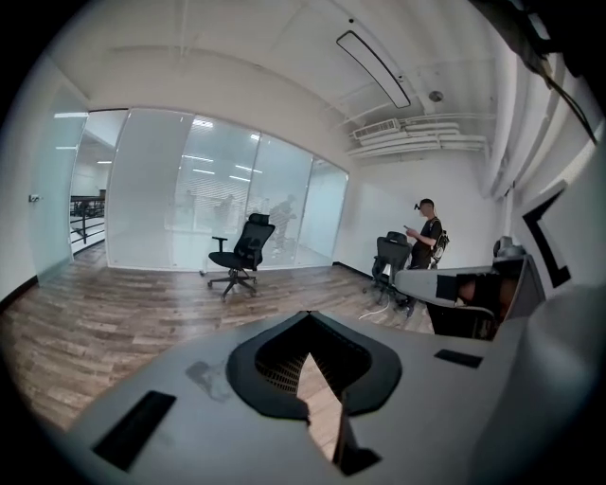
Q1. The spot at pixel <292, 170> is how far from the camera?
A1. 2.40 meters.

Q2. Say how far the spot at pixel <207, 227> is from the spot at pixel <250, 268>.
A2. Close to 0.98 meters.

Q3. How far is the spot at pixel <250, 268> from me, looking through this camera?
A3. It's roughly 1.62 meters from the lens.

